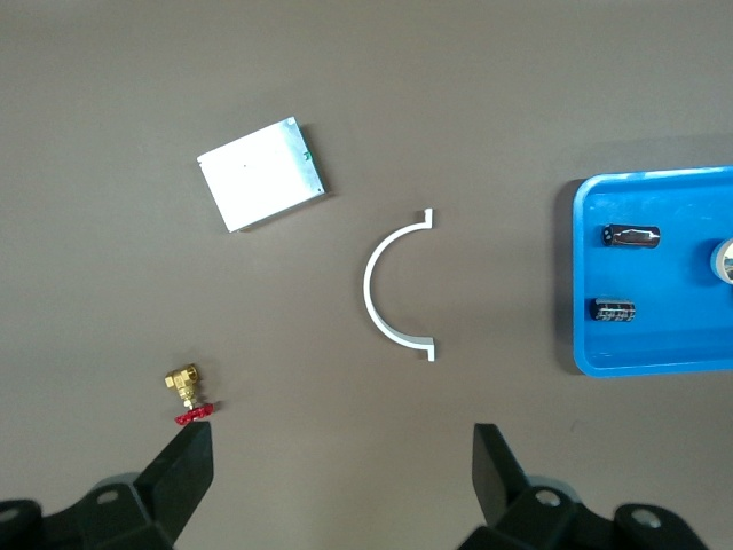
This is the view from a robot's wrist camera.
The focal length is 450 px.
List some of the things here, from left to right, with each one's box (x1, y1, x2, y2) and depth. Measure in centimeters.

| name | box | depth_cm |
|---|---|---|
| brass valve | [165, 364, 199, 409] | 59.7 |
| silver metal box | [198, 117, 325, 233] | 54.2 |
| white round plastic part | [363, 209, 435, 362] | 58.6 |
| blue plastic tray | [573, 166, 733, 377] | 60.1 |
| black cylindrical capacitor | [590, 299, 636, 322] | 56.9 |
| black cylindrical capacitor | [601, 225, 661, 247] | 55.8 |

